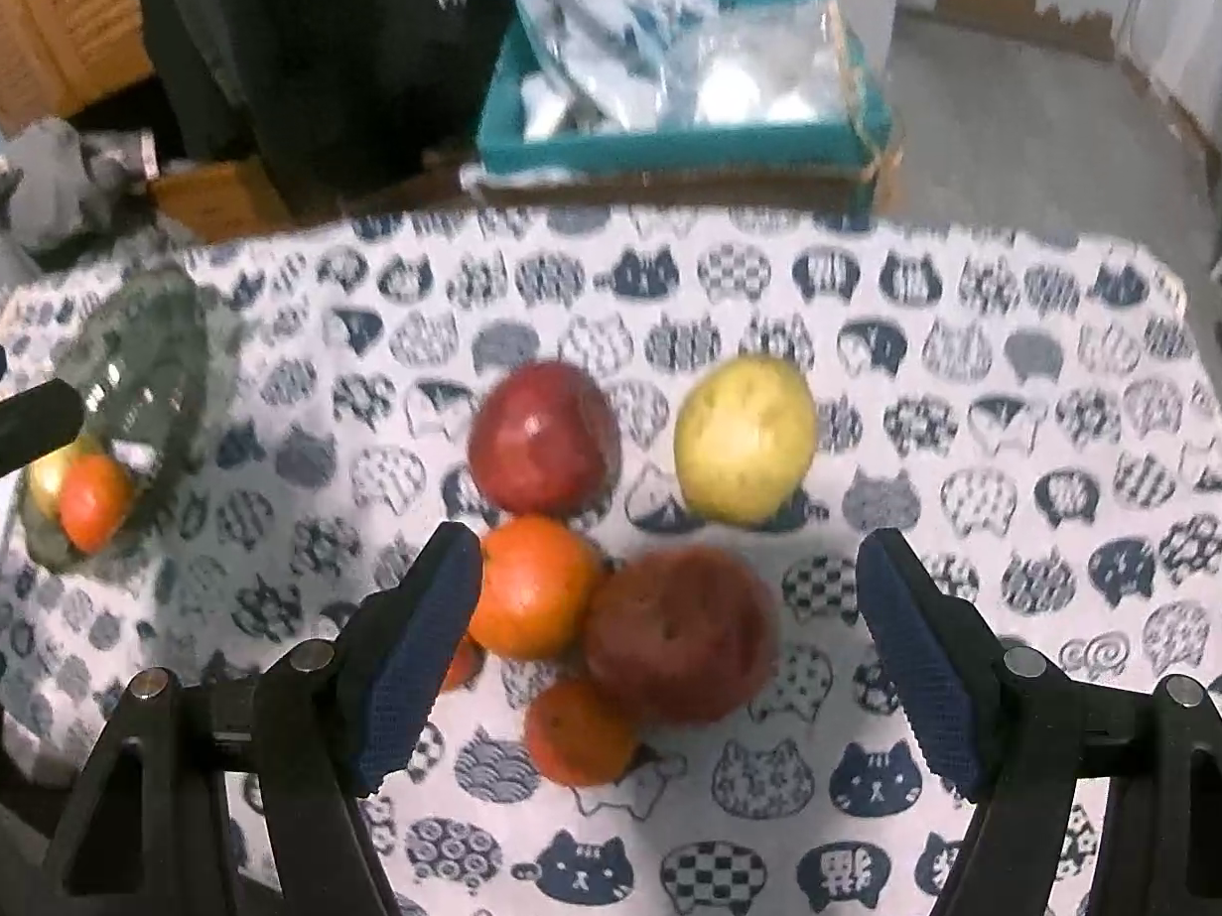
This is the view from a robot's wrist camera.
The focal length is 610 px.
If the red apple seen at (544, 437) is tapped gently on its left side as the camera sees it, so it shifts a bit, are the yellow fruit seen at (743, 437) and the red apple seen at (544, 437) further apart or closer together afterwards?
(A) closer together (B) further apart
A
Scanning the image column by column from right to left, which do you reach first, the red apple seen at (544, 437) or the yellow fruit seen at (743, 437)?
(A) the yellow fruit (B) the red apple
A
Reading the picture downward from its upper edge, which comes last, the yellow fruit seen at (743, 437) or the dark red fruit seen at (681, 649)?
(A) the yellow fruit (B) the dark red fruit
B
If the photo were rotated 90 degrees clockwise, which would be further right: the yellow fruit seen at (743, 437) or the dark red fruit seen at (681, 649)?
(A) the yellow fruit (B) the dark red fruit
A
